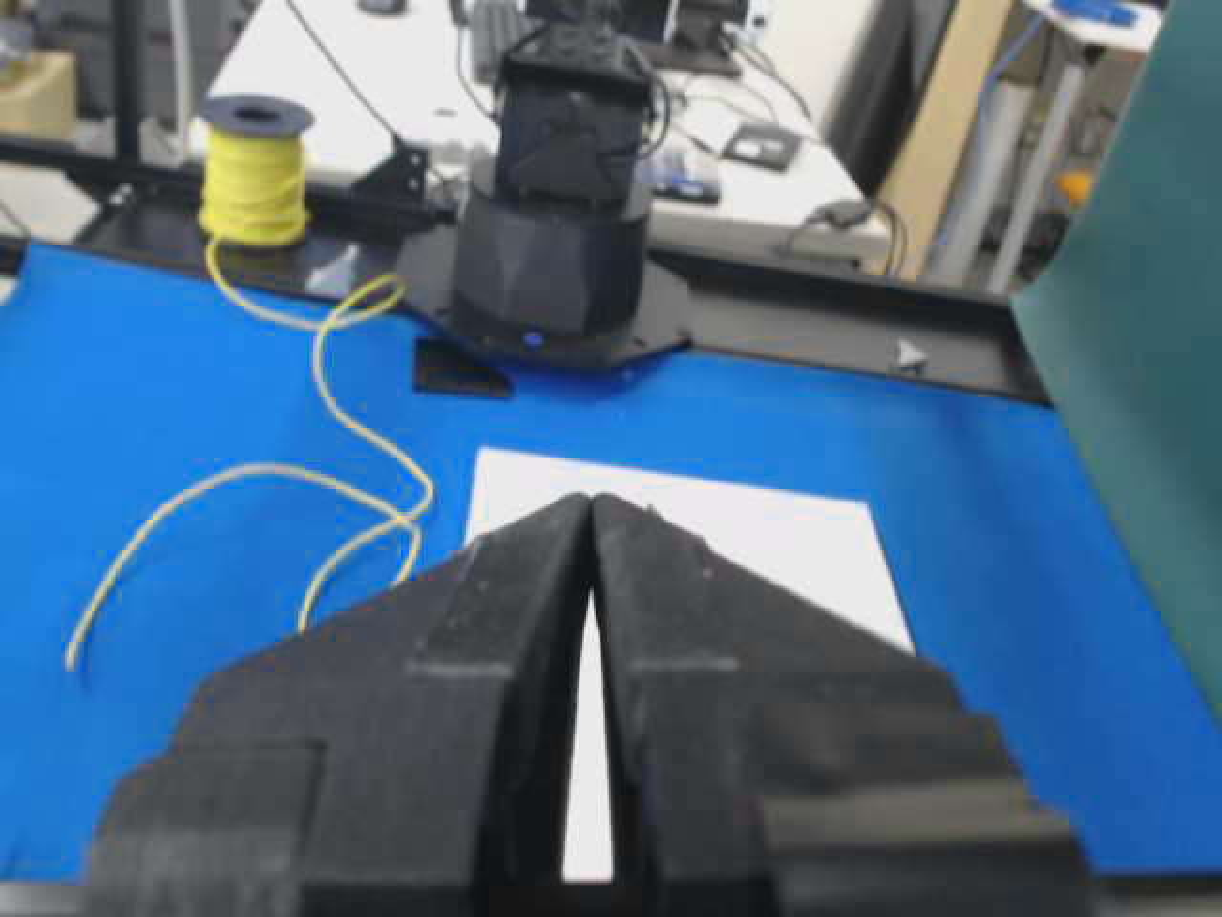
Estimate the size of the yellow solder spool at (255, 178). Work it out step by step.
True span ≈ 10.0 cm
Opposite edges: (255, 94), (255, 249)
Span in pixels = 249 − 94 = 155 px
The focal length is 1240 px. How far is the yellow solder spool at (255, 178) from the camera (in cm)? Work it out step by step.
Depth = focal length × true span ÷ span in pixels = 1240 × 10.0 ÷ 155 = 80.0 cm
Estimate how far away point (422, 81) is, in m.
1.236
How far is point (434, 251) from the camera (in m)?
0.759
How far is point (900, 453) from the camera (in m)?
0.697
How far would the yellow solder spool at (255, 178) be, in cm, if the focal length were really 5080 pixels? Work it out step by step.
Depth = focal length × true span ÷ span in pixels = 5080 × 10.0 ÷ 155 = 327.7 cm
